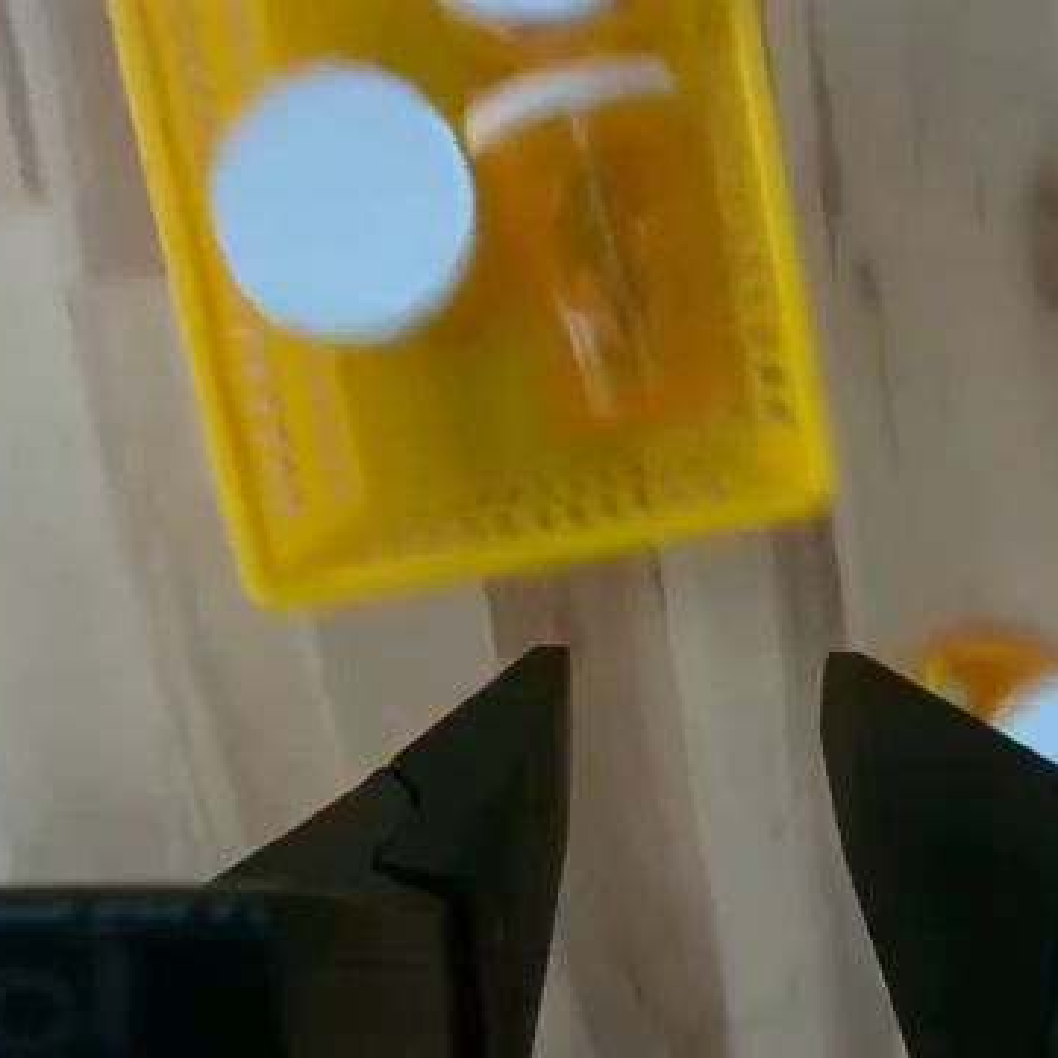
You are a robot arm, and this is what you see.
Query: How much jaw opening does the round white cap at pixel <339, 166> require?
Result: Approximately 4.4 centimetres
